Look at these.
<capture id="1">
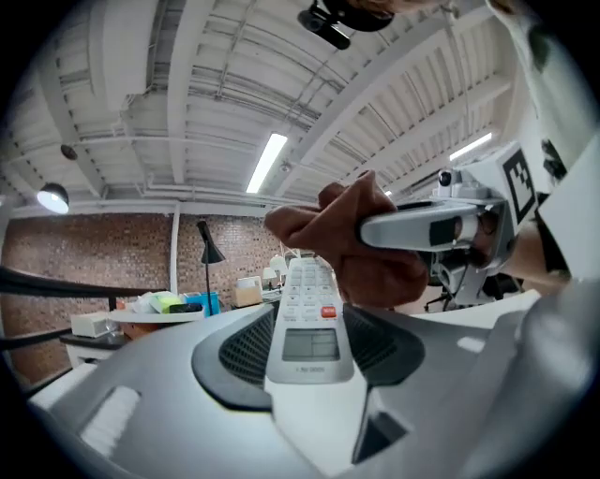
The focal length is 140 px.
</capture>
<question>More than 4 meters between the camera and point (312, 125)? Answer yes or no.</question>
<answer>no</answer>
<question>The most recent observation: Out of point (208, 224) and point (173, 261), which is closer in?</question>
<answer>point (173, 261)</answer>
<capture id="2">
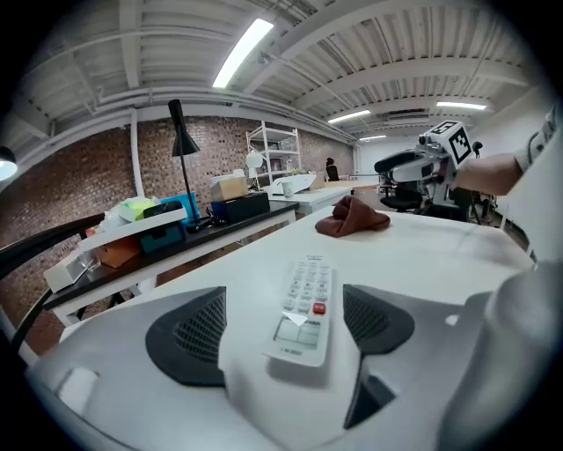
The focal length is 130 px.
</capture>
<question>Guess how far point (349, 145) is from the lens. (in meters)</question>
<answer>5.82 meters</answer>
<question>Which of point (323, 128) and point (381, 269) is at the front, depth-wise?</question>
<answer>point (381, 269)</answer>
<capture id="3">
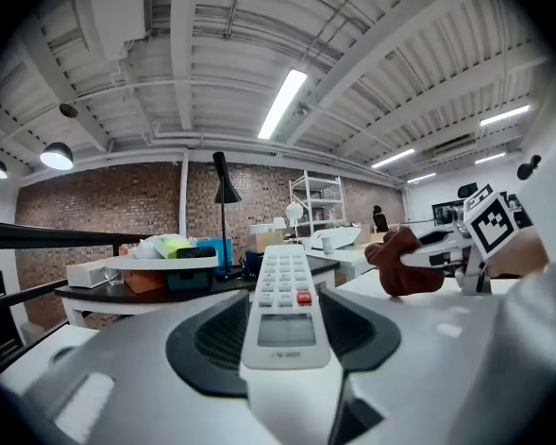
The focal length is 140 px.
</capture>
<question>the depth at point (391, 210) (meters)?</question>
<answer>4.83 meters</answer>
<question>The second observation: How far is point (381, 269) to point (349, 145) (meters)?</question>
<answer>7.60 meters</answer>
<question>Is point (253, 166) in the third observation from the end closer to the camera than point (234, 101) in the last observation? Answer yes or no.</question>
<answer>no</answer>
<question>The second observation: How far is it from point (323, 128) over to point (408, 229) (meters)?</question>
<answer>5.13 meters</answer>
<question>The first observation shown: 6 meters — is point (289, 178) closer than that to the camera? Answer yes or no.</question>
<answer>yes</answer>
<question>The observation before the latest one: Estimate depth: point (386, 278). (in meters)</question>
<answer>0.14 meters</answer>
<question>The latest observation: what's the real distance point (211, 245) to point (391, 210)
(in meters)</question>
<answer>6.42 meters</answer>
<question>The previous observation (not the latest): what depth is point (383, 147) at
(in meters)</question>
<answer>4.56 meters</answer>
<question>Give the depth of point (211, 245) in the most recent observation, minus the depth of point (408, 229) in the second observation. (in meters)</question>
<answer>0.45 meters</answer>
